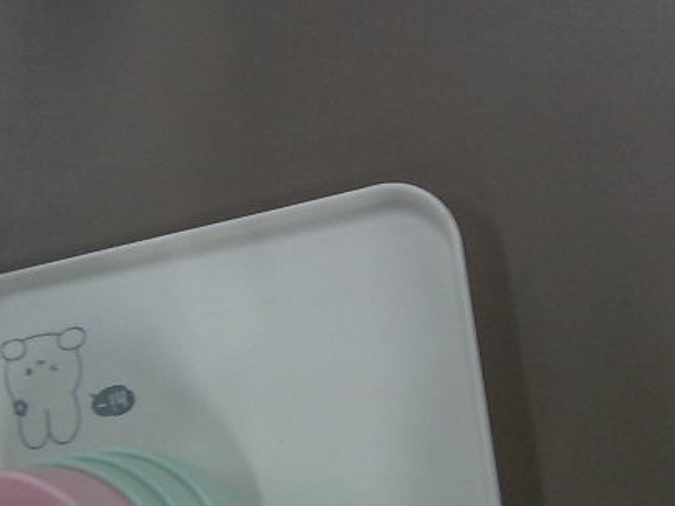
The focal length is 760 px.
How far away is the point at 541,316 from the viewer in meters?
0.333

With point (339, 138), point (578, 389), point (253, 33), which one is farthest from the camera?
point (253, 33)

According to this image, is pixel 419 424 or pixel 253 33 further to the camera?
pixel 253 33

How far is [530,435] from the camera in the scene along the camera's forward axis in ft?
1.083

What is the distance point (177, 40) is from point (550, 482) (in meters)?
0.296

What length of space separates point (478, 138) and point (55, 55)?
0.846ft

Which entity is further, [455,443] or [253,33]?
[253,33]

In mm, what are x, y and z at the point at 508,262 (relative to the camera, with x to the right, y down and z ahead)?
(77, 4, 341)

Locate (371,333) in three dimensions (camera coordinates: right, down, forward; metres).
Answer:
(0.016, 0.038, 0.362)

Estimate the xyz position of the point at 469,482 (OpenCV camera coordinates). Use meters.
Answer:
(0.059, 0.103, 0.337)

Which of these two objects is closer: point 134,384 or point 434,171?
point 434,171

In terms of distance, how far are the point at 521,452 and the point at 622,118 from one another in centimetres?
15.3

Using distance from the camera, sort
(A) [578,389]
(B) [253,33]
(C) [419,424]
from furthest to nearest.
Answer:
(B) [253,33] > (C) [419,424] > (A) [578,389]

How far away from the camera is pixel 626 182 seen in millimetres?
325

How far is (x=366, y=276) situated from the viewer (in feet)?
1.201

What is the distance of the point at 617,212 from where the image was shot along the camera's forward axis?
0.325m

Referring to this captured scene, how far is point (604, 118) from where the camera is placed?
331mm

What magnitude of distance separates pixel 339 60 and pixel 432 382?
0.165 m

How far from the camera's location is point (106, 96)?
17.29 inches

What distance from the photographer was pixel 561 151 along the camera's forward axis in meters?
0.337

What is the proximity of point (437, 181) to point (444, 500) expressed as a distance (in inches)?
5.78

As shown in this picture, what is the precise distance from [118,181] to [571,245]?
9.70 inches

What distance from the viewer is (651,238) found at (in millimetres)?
319
